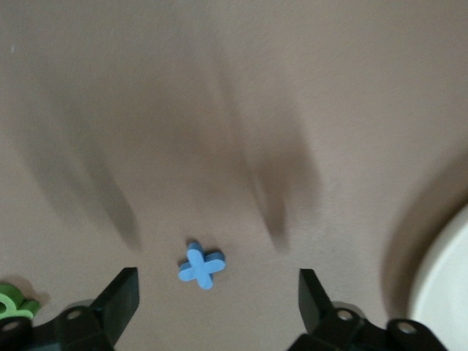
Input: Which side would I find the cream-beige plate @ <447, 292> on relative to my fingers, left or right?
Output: Right
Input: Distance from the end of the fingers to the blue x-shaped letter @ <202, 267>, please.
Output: Approximately 1.4 centimeters
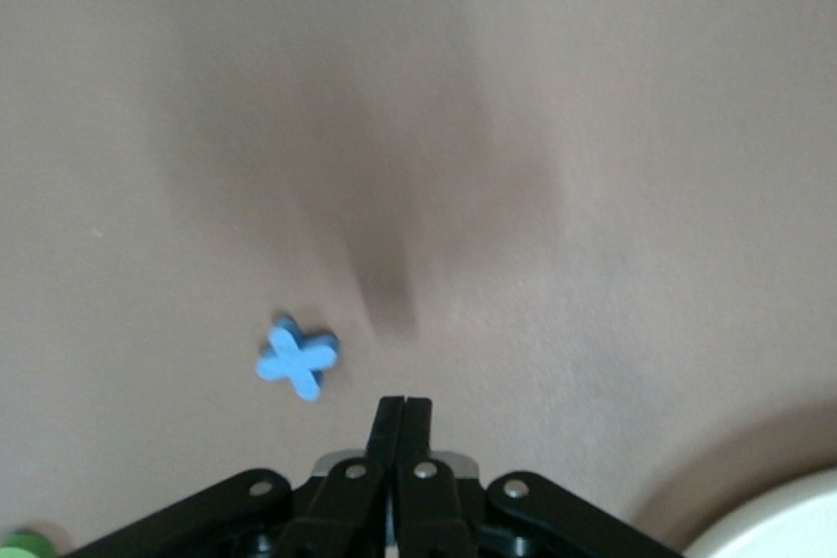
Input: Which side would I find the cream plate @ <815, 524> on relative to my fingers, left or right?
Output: Right
